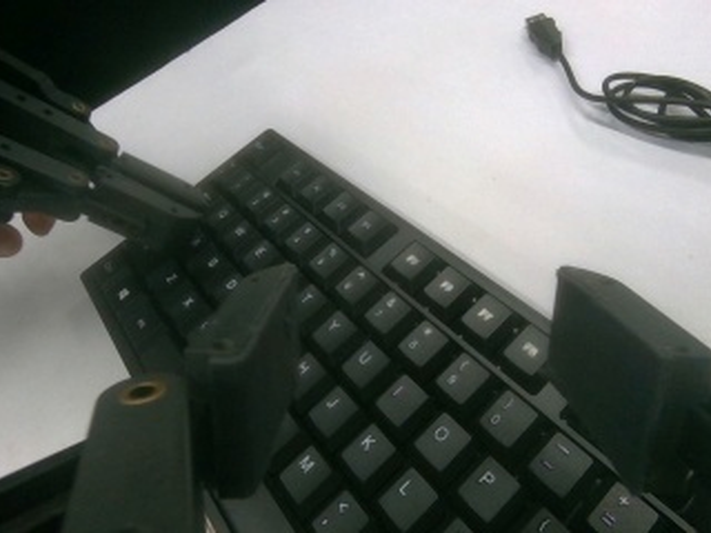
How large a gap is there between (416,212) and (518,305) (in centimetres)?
8.4

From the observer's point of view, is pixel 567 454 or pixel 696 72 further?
pixel 696 72

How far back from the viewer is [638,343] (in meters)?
0.07

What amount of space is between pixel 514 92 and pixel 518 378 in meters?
0.18

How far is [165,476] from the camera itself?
0.175ft

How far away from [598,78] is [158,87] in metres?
0.32

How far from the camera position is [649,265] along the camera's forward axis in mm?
183

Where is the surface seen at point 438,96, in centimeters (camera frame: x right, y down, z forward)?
(5.0, -10.0, 28.2)

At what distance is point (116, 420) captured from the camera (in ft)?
0.20

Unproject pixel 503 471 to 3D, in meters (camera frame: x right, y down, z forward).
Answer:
(0.043, 0.059, 0.136)

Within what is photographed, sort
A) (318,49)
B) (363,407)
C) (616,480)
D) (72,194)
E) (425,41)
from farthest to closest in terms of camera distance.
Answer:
(318,49) > (425,41) > (72,194) > (363,407) > (616,480)

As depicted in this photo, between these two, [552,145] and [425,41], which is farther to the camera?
[425,41]

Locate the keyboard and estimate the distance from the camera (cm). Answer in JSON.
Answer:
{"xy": [389, 334], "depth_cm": 17.4}

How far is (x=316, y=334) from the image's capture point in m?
0.18

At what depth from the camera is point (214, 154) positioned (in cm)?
30.8

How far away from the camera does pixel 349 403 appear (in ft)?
0.54

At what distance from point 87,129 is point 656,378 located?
232mm

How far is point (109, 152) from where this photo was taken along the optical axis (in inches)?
8.50
